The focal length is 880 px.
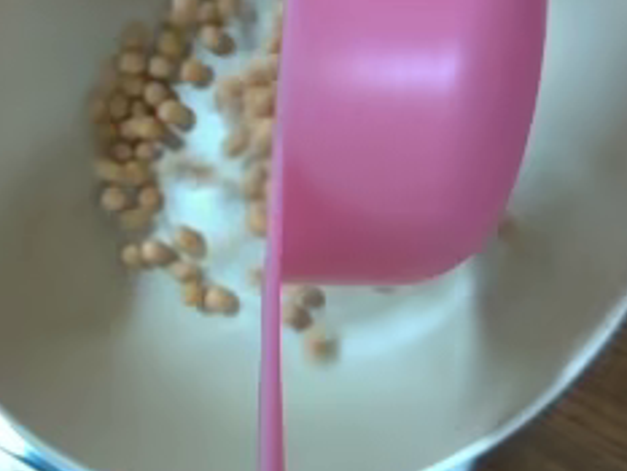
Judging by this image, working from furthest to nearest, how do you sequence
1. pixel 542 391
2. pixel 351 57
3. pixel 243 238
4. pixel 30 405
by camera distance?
pixel 243 238 → pixel 30 405 → pixel 542 391 → pixel 351 57

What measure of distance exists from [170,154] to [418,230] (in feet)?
0.476

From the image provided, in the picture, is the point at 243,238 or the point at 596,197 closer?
the point at 596,197

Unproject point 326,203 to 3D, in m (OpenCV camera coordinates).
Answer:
(0.002, -0.004, 0.105)

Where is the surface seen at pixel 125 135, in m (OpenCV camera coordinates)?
(-0.052, -0.027, 0.239)

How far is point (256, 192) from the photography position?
234 mm

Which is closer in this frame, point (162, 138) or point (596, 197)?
point (596, 197)

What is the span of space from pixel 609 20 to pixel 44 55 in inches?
5.39

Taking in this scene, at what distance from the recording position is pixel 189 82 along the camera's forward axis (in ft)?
0.785

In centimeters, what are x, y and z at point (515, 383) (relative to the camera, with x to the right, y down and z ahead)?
(3.7, 2.8, 16.3)

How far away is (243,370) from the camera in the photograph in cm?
21.8

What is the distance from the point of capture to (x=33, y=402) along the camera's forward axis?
181 millimetres

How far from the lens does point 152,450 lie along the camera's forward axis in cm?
18.1

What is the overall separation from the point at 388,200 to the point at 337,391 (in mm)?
113

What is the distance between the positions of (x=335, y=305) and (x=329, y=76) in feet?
0.426

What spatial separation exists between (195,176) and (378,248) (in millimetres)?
138

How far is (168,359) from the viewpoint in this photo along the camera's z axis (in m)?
0.218

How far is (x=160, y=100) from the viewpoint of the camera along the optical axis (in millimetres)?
238

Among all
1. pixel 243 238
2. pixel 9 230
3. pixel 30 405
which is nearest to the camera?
pixel 30 405

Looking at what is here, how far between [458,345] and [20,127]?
0.401 feet

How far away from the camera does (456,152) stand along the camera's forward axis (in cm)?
10.3

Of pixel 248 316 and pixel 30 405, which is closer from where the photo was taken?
pixel 30 405

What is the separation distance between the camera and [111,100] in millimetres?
237
